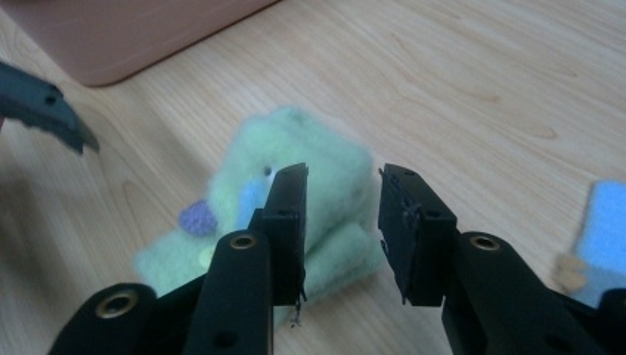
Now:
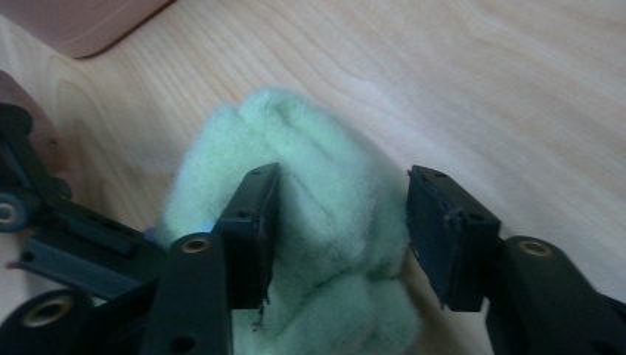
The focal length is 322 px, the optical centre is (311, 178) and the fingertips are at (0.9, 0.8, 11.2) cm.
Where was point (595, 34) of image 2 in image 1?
[466, 100]
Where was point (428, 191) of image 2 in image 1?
[395, 189]
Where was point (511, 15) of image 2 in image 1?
[422, 85]
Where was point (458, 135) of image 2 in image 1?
[397, 152]
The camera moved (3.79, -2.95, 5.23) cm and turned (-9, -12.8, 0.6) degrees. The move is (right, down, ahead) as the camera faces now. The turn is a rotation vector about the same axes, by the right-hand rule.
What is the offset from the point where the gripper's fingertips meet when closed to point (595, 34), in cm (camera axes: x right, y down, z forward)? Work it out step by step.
Same point in image 1: (466, 100)
Lens distortion: small, but the parallax is too slight for a reliable depth
Depth ≈ 12.7 cm
Right of the camera = (x - centre x) · depth / focal length = (595 - 311) · 12.7 / 322 = 11.2 cm
Down from the camera = (y - centre y) · depth / focal length = (34 - 178) · 12.7 / 322 = -5.7 cm
From the fingertips = (right, down, depth) - fingertips = (11.2, -5.7, 12.7) - (0.9, 0.8, 11.2) = (10.3, -6.5, 1.5) cm
Between the fingers? no
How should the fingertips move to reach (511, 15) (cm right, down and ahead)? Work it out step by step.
Same point in image 1: (422, 85)
Lens distortion: small, but the parallax is too slight for a reliable depth
Depth ≈ 13.9 cm
Right of the camera = (x - centre x) · depth / focal length = (511 - 311) · 13.9 / 322 = 8.6 cm
Down from the camera = (y - centre y) · depth / focal length = (15 - 178) · 13.9 / 322 = -7.0 cm
From the fingertips = (right, down, depth) - fingertips = (8.6, -7.0, 13.9) - (0.9, 0.8, 11.2) = (7.7, -7.8, 2.7) cm
Between the fingers? no
